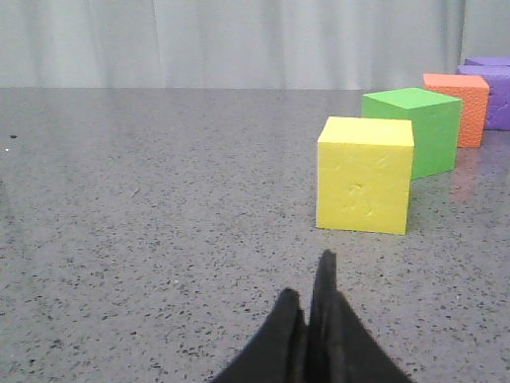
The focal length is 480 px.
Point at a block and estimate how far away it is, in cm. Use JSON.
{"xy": [365, 153], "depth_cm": 30.1}
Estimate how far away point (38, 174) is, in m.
0.417
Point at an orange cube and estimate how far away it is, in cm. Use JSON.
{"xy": [470, 88], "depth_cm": 46.0}
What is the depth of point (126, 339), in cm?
22.7
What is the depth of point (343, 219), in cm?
32.3
